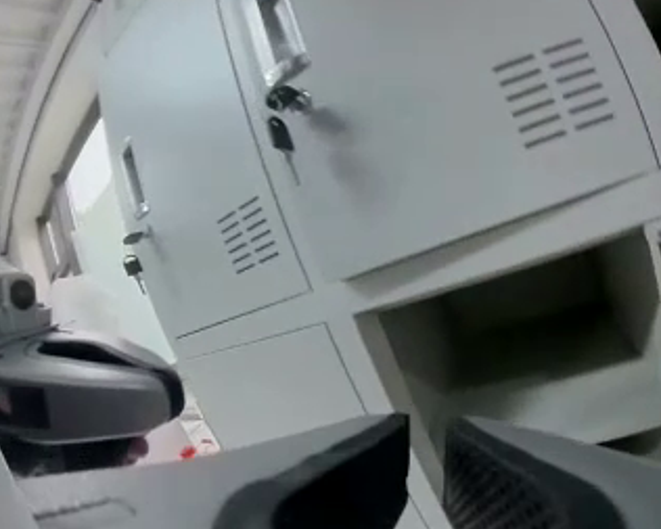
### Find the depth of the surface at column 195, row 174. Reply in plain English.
The distance from the camera to the surface at column 195, row 174 comes out to 33.7 cm.

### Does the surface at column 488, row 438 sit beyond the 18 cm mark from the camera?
no

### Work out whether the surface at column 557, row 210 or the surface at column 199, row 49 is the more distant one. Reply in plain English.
Of the two, the surface at column 557, row 210 and the surface at column 199, row 49, the farther is the surface at column 199, row 49.

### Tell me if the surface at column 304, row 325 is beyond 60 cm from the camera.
no

